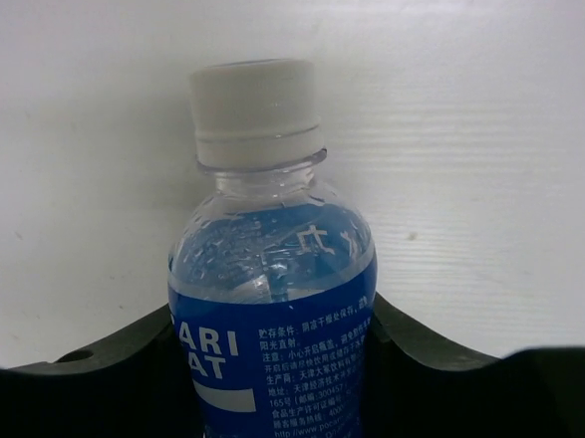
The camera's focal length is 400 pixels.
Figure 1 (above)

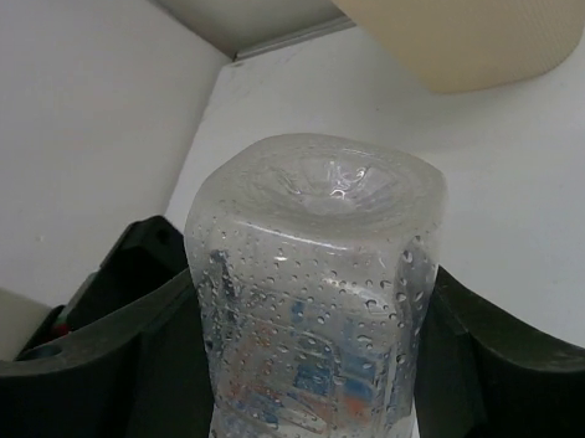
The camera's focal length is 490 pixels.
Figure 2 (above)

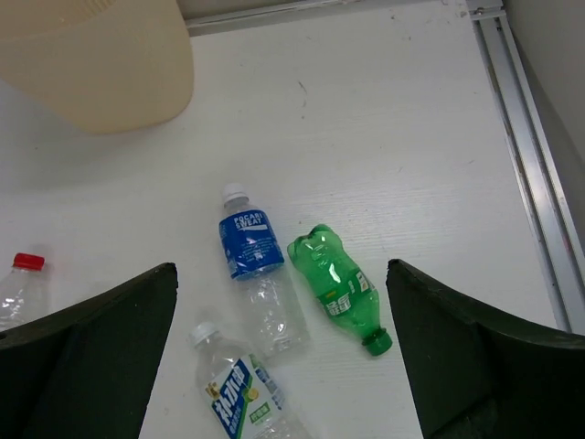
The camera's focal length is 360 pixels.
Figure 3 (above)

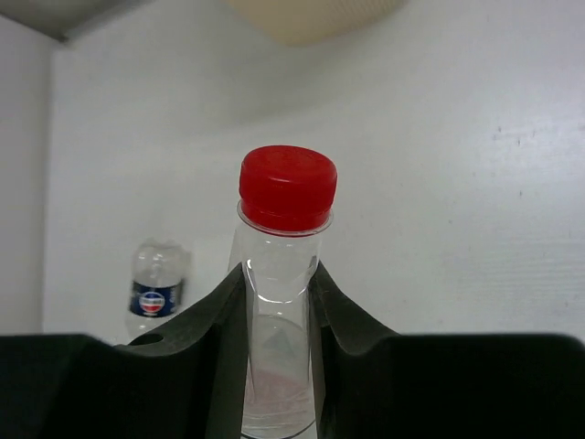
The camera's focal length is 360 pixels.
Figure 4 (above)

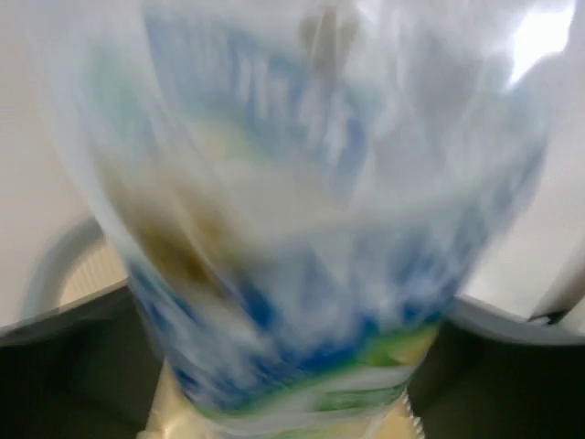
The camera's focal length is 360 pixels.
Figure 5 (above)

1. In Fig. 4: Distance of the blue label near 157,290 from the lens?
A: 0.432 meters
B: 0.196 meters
A: 0.432 meters
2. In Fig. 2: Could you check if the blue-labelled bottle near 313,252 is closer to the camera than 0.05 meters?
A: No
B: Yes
A: No
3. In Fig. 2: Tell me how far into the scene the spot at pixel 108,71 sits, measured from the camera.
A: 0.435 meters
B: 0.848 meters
B: 0.848 meters
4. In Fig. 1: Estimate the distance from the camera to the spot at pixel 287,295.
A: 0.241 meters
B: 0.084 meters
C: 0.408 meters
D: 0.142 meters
B: 0.084 meters
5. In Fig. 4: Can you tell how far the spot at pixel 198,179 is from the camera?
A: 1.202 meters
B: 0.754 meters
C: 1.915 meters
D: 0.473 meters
D: 0.473 meters
